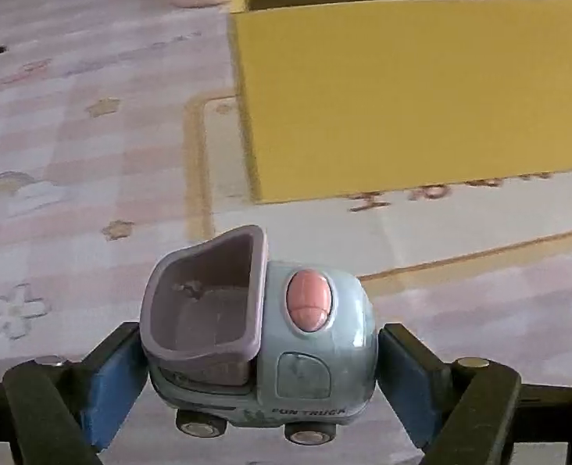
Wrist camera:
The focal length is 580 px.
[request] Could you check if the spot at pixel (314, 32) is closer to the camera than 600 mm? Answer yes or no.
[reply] yes
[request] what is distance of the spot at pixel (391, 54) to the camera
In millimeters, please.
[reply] about 264 mm
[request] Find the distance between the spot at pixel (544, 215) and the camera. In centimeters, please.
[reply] about 30.6 cm
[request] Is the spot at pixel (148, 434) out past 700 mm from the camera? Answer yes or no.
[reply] no
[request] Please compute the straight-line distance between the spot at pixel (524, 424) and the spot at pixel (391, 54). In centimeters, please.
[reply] about 21.4 cm
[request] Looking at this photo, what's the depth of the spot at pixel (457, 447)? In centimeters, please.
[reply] about 7.0 cm
